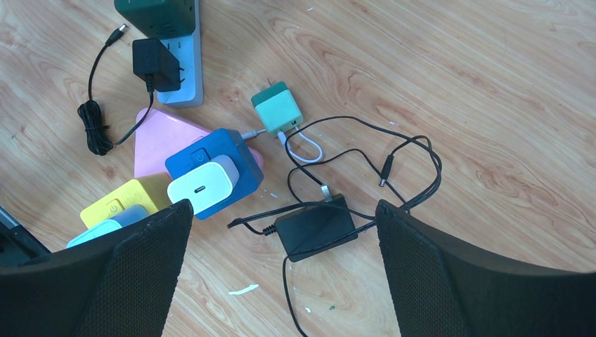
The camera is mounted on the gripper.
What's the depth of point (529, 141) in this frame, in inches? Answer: 12.3 in
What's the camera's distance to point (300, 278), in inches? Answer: 12.6 in
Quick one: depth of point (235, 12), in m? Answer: 0.359 m
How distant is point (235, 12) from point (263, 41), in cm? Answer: 5.2 cm
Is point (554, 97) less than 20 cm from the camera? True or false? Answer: false
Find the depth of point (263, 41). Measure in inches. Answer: 13.9 in
